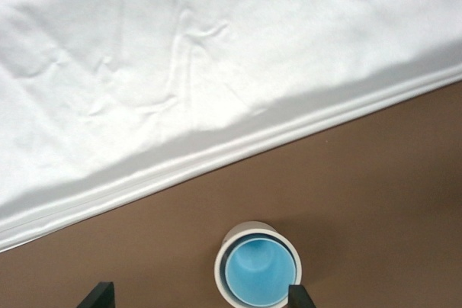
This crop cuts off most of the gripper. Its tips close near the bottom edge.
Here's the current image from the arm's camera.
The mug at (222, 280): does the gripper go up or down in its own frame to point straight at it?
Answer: Down
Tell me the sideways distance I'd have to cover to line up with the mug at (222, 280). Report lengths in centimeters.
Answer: Right: 1.2 centimeters
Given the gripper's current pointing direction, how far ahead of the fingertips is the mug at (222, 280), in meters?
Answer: About 0.155 meters
